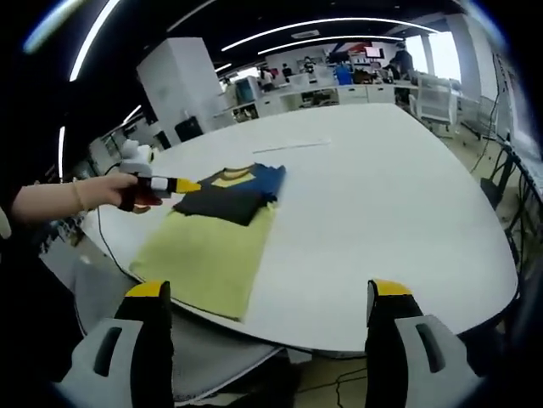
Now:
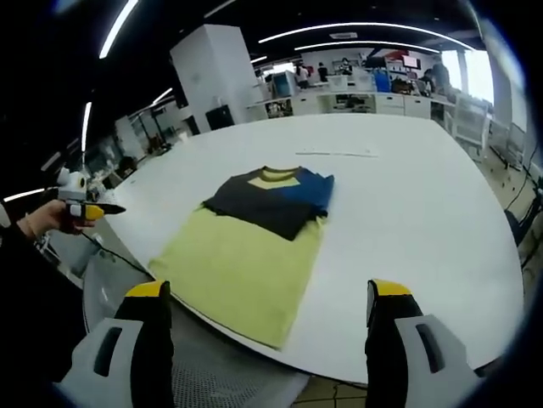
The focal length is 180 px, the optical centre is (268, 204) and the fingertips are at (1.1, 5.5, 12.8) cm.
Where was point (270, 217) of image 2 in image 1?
[228, 209]
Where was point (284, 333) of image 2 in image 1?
[243, 305]
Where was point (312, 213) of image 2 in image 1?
[263, 200]
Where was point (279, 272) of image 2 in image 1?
[237, 253]
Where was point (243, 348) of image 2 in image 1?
[206, 322]
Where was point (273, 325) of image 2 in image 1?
[233, 300]
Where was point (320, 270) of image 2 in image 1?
[272, 247]
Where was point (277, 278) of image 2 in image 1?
[234, 258]
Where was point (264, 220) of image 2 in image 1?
[223, 213]
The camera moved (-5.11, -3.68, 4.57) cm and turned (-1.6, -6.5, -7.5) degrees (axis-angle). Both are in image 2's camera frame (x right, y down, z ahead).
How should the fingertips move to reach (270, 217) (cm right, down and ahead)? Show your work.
In image 1: (228, 209)
Lens distortion: small
With the camera's turn undone = (228, 209) rotated by (1.6, 6.5, 7.5) degrees = (249, 200)
Shift in x = 249 - 270 = -21 px
Pixels from centre = 249 - 268 = -19 px
Depth = (focal length × move right - pixels from centre × move ahead) / shift = (180 × (-5.11) - (-19) × 4.57) / (-21) = (-919.8 - (-86.83)) / (-21) = -832.97 / (-21) = 39.7 cm
Right of the camera = (x - centre x) × depth / focal length = (270 - 268) × 39.7 / 180 = 0.4 cm
Down from the camera = (y - centre y) × depth / focal length = (217 - 204) × 39.7 / 180 = 2.9 cm
Offset = (right, down, depth) - fingertips = (0.4, 2.9, 39.7) - (1.1, 5.5, 12.8) = (-0.7, -2.6, 26.9) cm
If I closed now, would that point be between the fingertips? no
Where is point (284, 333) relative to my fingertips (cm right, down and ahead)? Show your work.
In image 1: (243, 305)
Lens distortion: too large to triangulate
Depth ≈ 20.1 cm
Right of the camera ≈ 2.2 cm
Down from the camera ≈ 17.6 cm
Offset = (right, down, depth) - fingertips = (2.2, 17.6, 20.1) - (1.1, 5.5, 12.8) = (1.1, 12.1, 7.3) cm
If I closed now, would that point be between the fingertips? no
